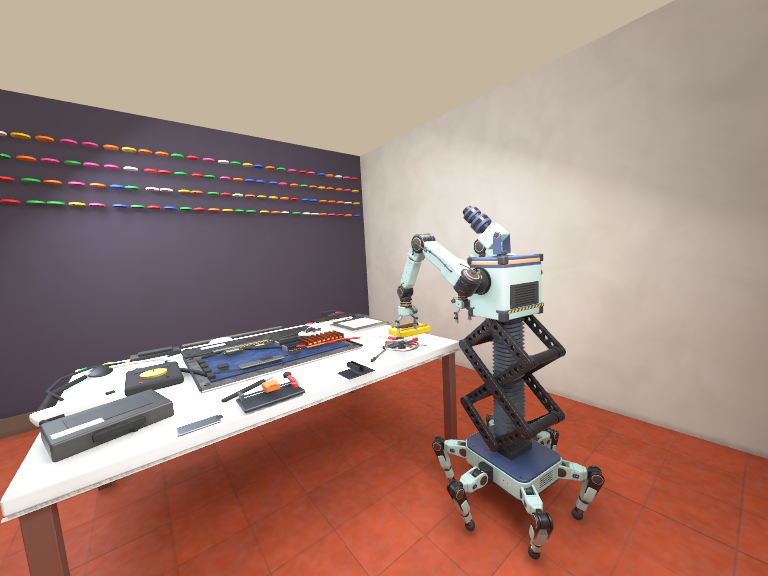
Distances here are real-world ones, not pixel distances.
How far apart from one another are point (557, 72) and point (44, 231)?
14.165ft

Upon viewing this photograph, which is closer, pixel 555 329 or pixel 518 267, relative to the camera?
pixel 518 267

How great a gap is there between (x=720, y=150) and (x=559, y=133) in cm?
94.6

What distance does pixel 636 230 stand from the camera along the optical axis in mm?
2109

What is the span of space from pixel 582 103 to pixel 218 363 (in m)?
3.005

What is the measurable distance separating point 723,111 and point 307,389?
2710mm

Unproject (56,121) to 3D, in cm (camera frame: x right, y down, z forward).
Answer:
(-272.2, -138.4, 256.2)

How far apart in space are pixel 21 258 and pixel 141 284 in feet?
2.579

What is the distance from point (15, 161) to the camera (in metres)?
2.435

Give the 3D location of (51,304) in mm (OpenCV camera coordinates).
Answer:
(-2803, 139, 2599)

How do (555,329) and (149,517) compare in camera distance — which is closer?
(149,517)

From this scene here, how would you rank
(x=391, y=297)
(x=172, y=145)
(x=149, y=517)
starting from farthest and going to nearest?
(x=391, y=297), (x=172, y=145), (x=149, y=517)

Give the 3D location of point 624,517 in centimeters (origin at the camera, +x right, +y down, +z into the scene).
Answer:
(112.5, 107.3, 144.2)

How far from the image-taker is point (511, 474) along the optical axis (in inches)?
53.27

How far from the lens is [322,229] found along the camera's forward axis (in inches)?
162.71

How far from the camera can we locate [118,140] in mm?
2809

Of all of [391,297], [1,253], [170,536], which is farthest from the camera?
[391,297]

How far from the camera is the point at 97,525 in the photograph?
1.558 meters

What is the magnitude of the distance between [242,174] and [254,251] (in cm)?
86.7

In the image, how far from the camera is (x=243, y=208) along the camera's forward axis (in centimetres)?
350.2

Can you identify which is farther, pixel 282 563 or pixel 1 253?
pixel 1 253

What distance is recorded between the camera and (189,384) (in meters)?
1.461

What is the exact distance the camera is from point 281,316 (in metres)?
3.843
